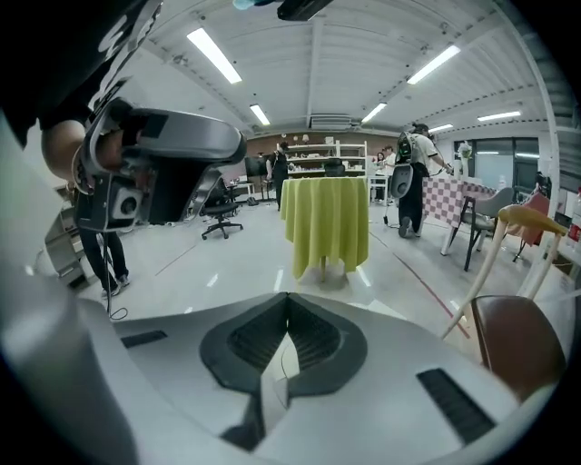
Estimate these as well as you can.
Would you say the point at [218, 274] or the point at [346, 213] is farther from the camera?

The point at [218, 274].

What's the depth of the point at [265, 167] in this frame?

4855 mm.

Of the point at [341, 252] and the point at [260, 197], which sits deeper in the scene?

The point at [260, 197].

Let me know the depth of the point at [220, 279].

1059 mm.

